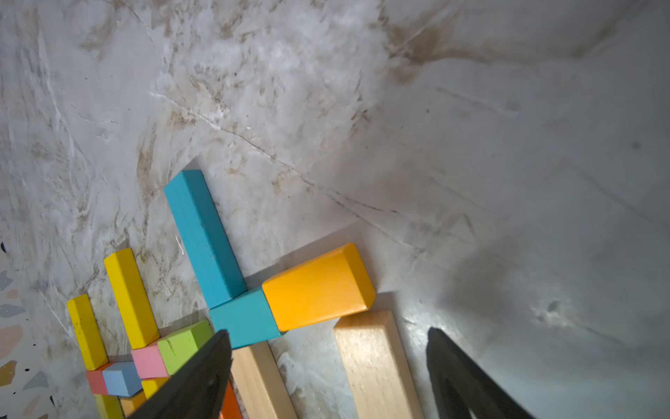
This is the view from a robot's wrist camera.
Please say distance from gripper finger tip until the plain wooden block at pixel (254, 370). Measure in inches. 3.6
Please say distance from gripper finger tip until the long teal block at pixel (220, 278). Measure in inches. 3.8
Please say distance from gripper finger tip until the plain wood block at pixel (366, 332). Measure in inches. 1.0
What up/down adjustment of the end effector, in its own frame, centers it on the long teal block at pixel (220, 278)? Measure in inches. down: 0.9
